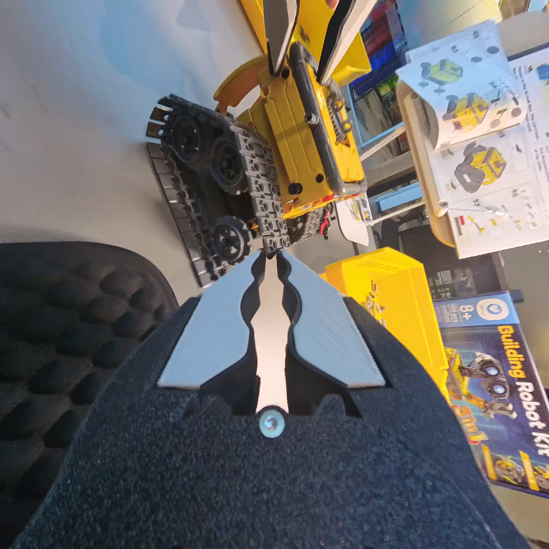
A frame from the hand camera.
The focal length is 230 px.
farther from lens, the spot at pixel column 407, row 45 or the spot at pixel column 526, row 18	The spot at pixel column 407, row 45.
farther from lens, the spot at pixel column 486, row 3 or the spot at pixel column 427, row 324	The spot at pixel column 486, row 3.
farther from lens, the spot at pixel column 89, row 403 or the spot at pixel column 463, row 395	The spot at pixel column 463, row 395.
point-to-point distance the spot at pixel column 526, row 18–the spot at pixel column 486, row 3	4.520 m.
